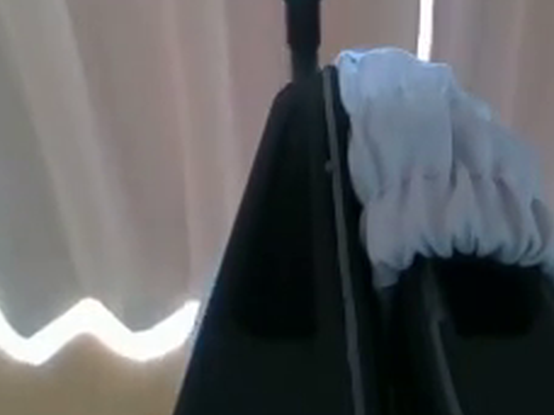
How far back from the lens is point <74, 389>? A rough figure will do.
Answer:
1284 mm.
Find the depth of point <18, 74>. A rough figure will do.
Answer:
904 mm.
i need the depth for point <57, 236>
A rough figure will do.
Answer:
1134 mm.
